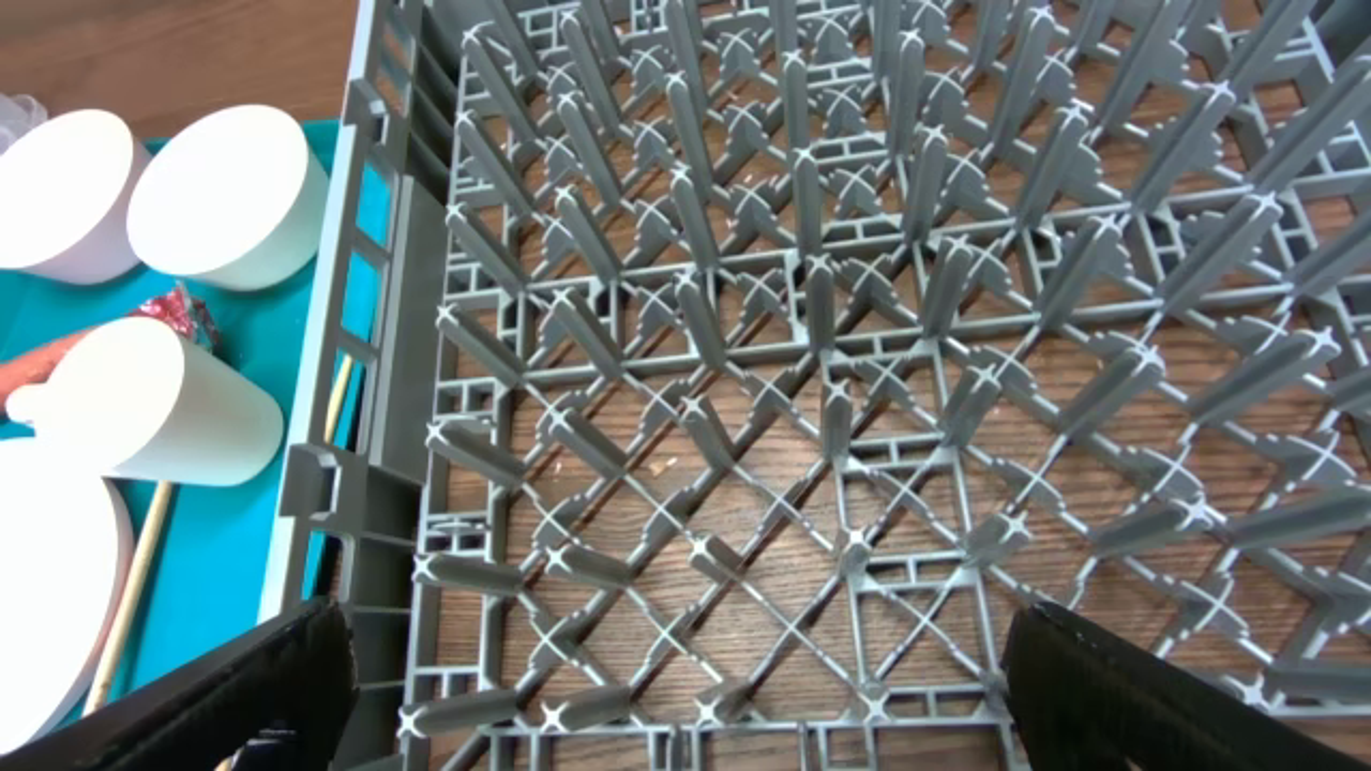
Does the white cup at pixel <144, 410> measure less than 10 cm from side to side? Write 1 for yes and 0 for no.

1

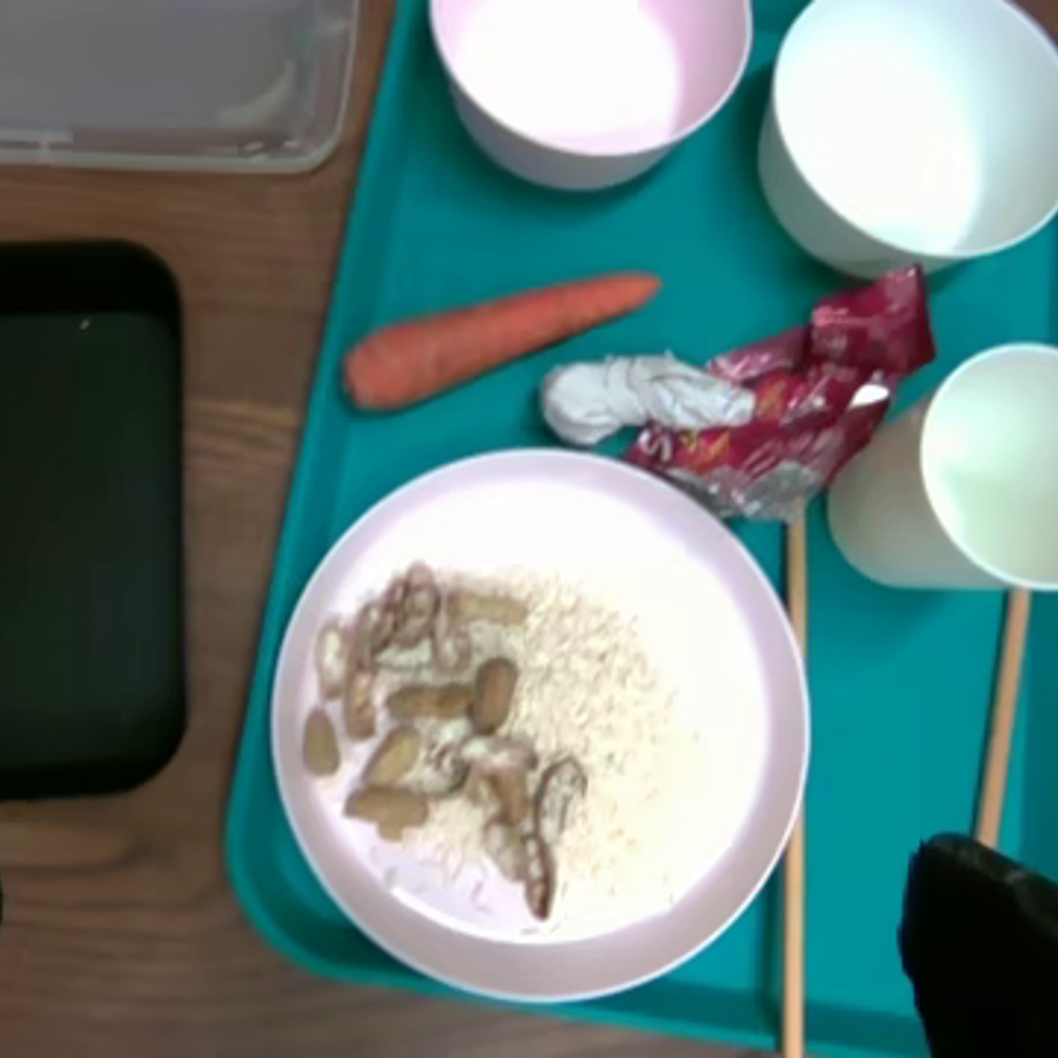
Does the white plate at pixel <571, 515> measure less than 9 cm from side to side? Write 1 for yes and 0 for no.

0

